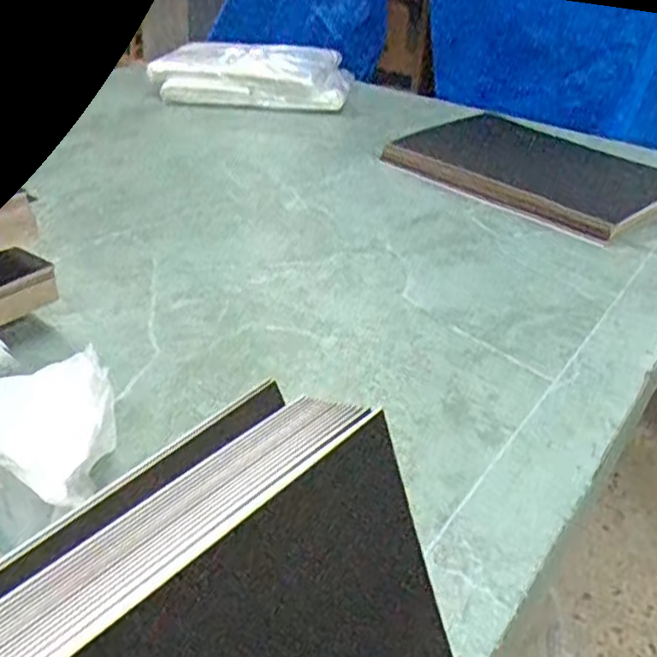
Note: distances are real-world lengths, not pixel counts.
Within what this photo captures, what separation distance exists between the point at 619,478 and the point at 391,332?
1.274 m

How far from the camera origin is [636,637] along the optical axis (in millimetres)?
1338

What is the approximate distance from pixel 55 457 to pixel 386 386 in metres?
0.294

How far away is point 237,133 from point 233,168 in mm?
228

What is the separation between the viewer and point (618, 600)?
1386 millimetres

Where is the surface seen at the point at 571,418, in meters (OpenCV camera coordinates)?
(0.196, 0.073, 0.549)

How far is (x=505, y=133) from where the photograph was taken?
4.065 ft

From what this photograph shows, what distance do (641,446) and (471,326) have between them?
4.394ft

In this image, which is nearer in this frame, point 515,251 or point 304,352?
point 304,352

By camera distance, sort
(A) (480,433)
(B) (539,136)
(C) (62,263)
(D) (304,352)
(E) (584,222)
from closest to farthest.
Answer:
(A) (480,433) < (D) (304,352) < (C) (62,263) < (E) (584,222) < (B) (539,136)

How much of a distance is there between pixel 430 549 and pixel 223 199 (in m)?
0.606

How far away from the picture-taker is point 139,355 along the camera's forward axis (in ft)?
1.987

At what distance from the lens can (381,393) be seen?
57.2cm

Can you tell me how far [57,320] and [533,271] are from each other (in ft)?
1.636

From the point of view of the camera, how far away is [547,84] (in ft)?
5.125

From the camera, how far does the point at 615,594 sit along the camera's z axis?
1390 mm

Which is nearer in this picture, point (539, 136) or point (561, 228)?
point (561, 228)

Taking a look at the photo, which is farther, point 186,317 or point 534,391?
point 186,317

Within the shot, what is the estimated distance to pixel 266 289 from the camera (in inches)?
27.78

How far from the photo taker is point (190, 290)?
708mm

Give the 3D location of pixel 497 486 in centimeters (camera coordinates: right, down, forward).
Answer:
(12.0, 11.2, 48.1)

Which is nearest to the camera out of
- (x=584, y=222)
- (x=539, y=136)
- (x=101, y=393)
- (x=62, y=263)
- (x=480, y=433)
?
(x=101, y=393)

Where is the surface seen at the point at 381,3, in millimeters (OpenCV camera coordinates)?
(134, -826, 1725)
